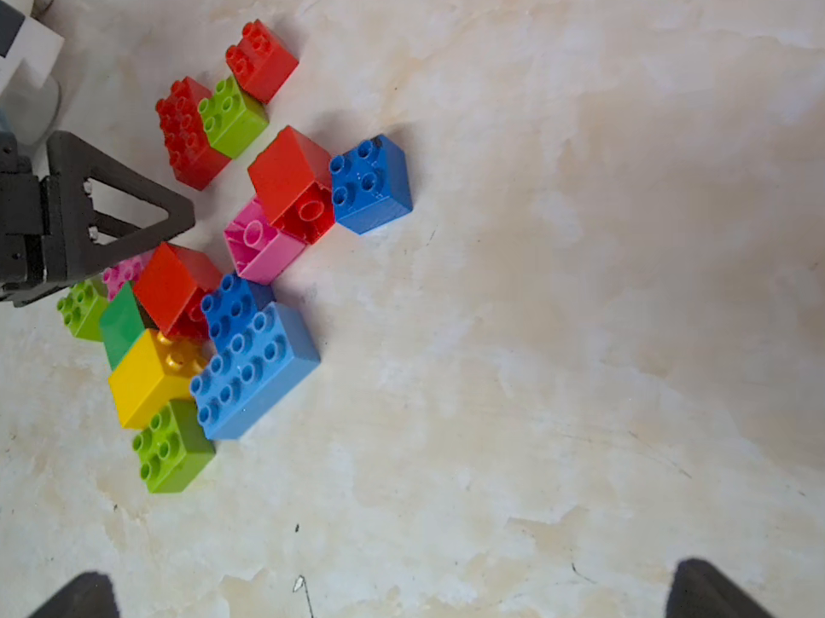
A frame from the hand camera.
Input: If something struck the green brick at pixel <171, 445> on its left as seen in the photo, would the green brick at pixel <171, 445> move toward the middle or the edge of the frame?
Output: the middle
Input: If you crop this photo from the bottom edge upward, is the pink brick at pixel <263, 249> the last of the two to be cut away, compared with the green brick at pixel <171, 445>?
Output: yes
Input: Suppose the wrist-camera picture is spun 180 degrees. Of the green brick at pixel <171, 445> or the pink brick at pixel <263, 249>, which ends up closer to the image's bottom?
Output: the pink brick
